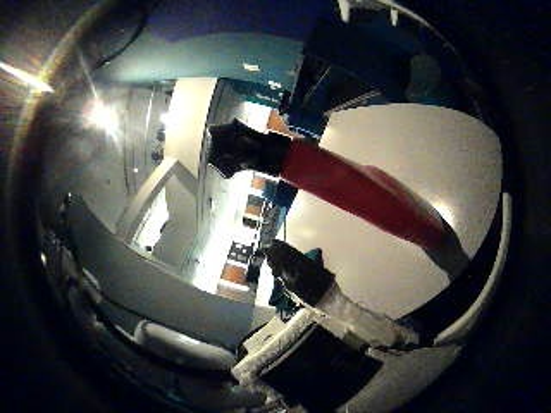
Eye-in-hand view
> How much farther away does the surface at (x=243, y=176) sit than the surface at (x=193, y=178)?
approximately 2.8 m
> From the viewpoint of this shot, is the surface at (x=238, y=314) under 3.9 m away? Yes or no?
yes
> What's the distance from my viewpoint to the surface at (x=336, y=140)?
approximately 0.5 m
> Work out how far the surface at (x=174, y=169) is from the camera's viewpoint.
approximately 3.5 m
> Say the depth of the surface at (x=183, y=164).
approximately 3.8 m
> How far from the camera would you say the surface at (x=197, y=203) is?
approximately 4.0 m
